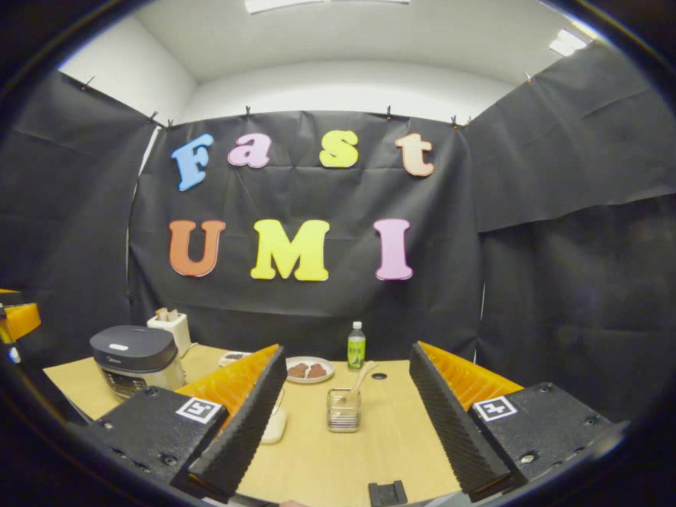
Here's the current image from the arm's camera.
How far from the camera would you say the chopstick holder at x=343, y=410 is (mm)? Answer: I'd estimate 428 millimeters.
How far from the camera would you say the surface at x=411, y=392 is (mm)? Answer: I'd estimate 613 millimeters.
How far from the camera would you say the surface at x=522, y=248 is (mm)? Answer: I'd estimate 801 millimeters.
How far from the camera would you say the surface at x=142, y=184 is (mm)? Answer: I'd estimate 1034 millimeters.
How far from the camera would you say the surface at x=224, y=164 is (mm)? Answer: I'd estimate 1148 millimeters.
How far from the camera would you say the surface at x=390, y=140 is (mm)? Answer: I'd estimate 1203 millimeters.
